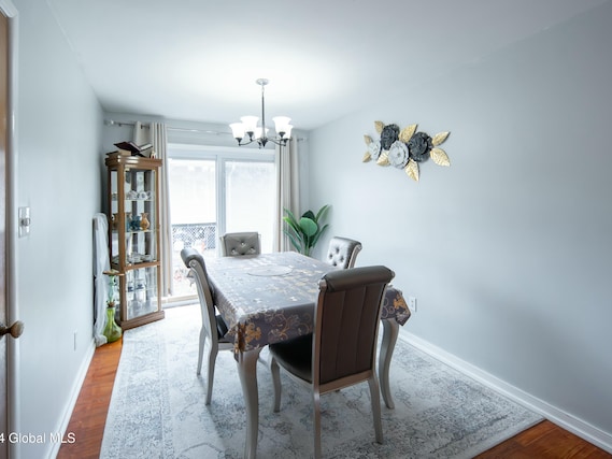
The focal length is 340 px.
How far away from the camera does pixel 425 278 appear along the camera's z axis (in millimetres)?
3056

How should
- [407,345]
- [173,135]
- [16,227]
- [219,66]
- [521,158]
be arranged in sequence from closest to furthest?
1. [16,227]
2. [521,158]
3. [219,66]
4. [407,345]
5. [173,135]

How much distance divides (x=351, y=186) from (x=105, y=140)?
285 centimetres

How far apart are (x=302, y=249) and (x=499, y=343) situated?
111 inches

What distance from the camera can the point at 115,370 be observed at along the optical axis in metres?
2.72

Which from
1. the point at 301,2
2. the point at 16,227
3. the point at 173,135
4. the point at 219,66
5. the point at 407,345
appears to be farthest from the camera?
the point at 173,135

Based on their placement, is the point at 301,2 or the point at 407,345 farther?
the point at 407,345

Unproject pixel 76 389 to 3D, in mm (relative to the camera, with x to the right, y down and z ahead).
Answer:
(-1571, 1099, 2372)

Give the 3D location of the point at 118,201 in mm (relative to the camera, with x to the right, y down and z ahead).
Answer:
(-1881, -282, 3471)

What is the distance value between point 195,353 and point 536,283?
2.69m

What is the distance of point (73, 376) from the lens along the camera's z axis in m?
2.35

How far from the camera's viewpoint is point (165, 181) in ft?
13.4

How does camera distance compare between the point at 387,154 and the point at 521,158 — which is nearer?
the point at 521,158

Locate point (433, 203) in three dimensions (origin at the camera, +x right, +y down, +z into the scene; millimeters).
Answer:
(1097, -221, 2923)

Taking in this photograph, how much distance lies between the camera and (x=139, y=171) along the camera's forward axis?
12.3ft

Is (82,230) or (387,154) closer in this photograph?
(82,230)

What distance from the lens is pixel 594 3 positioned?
1.82 m

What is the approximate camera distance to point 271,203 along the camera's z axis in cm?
497

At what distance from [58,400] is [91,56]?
2.28 m

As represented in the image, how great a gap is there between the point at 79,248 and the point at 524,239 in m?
3.20

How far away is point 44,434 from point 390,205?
302cm

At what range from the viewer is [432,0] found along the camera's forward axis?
5.89ft

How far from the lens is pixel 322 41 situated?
225cm
